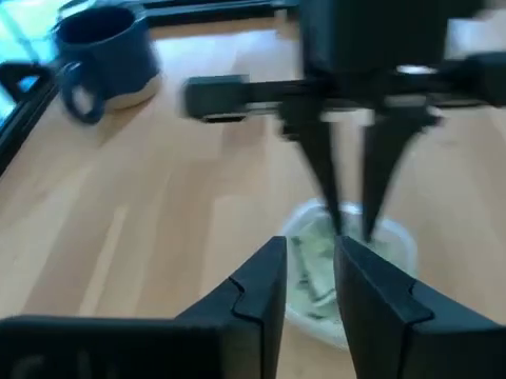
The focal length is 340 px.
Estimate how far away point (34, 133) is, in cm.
41.0
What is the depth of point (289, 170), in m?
0.338
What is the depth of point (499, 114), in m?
0.364
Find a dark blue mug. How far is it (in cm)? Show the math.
Location: (108, 57)
Endpoints: (60, 75), (150, 49)
Apparent size = √((150 − 60)² + (75 − 49)²) = 94 px
True size ≈ 10.6 cm
Distance from the camera = focal length × true size ÷ apparent size = 340 × 10.6 ÷ 94 = 38.3 cm
